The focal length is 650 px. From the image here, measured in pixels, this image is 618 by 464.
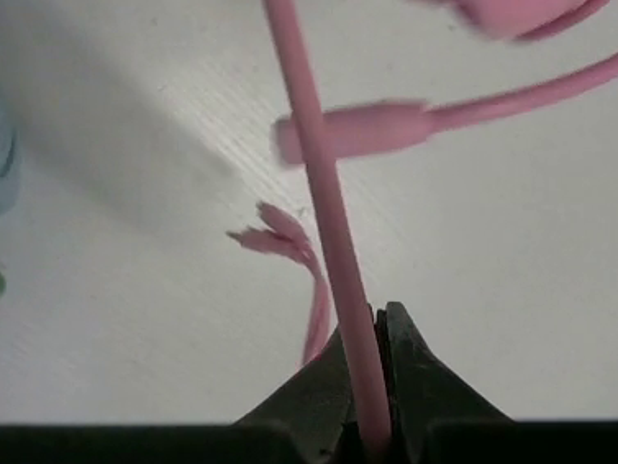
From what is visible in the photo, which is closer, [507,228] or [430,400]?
[430,400]

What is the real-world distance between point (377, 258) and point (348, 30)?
0.143m

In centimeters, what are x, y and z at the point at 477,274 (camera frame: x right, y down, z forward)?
(11.8, 3.0, 44.2)

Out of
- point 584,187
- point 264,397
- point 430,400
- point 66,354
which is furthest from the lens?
point 584,187

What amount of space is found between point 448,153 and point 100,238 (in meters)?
0.215

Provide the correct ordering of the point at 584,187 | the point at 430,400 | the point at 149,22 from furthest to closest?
the point at 584,187, the point at 149,22, the point at 430,400

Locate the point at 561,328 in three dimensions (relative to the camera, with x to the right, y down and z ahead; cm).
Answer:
(19.3, 7.4, 47.8)

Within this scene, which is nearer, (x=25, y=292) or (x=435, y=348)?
(x=25, y=292)

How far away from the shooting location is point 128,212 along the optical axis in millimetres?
365

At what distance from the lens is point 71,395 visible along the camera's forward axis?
0.383 meters

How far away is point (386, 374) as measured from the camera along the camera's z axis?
9.6 cm

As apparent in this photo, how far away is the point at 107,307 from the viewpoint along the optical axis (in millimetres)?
375

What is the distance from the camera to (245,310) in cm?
39.9

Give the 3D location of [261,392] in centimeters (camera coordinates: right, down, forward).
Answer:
(-2.9, 10.1, 41.8)

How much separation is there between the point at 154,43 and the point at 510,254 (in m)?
0.271

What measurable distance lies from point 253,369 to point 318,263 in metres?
0.078

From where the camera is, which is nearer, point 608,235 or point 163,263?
point 163,263

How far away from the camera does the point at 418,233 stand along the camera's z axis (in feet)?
1.378

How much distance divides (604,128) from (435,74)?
0.143 meters

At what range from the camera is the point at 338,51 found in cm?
37.2

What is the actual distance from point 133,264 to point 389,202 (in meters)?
0.157

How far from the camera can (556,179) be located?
0.440 metres

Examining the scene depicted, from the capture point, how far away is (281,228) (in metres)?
0.391
